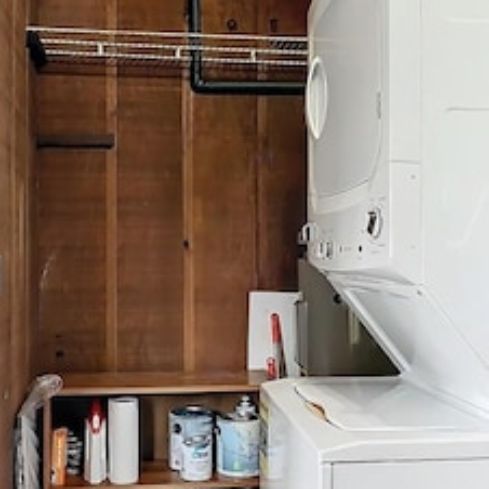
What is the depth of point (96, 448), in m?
2.473
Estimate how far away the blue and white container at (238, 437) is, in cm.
247.9
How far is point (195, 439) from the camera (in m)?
2.523
